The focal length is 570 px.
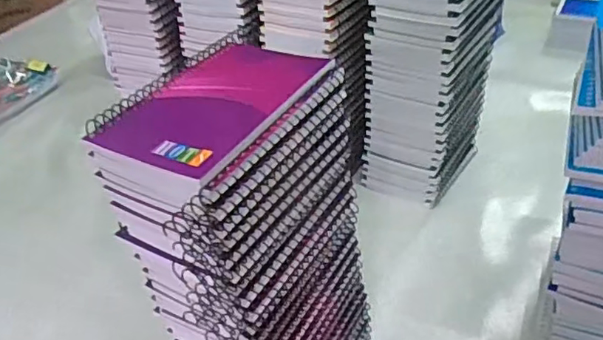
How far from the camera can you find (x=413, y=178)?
624mm

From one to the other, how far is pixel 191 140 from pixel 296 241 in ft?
0.327

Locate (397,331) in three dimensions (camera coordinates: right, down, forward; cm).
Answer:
(8.6, 14.3, 50.9)

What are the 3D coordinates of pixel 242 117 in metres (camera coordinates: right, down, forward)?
(-0.032, -0.029, 0.310)

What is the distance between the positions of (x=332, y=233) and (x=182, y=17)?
13.92 inches

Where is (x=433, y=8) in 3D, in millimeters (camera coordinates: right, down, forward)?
(117, -144, 510)

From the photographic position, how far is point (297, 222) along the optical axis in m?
0.349

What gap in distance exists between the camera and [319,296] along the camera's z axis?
0.399 m

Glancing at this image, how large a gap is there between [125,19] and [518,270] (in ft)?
1.647

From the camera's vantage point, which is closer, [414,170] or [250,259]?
[250,259]

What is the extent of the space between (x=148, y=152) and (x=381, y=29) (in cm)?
32.9

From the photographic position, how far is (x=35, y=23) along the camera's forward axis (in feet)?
3.716

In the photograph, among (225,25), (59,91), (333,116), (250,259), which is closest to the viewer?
(250,259)

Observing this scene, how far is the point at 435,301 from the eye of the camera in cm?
53.6

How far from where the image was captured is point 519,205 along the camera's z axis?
0.627 metres

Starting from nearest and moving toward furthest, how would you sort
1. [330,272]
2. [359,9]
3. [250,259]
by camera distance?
[250,259] < [330,272] < [359,9]

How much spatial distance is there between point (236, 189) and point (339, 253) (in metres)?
0.153

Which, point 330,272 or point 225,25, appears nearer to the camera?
point 330,272

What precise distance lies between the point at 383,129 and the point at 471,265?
0.166m

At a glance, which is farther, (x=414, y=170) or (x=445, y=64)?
(x=414, y=170)

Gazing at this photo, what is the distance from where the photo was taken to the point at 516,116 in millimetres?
739

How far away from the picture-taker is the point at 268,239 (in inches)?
12.77

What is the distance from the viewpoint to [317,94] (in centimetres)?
32.9
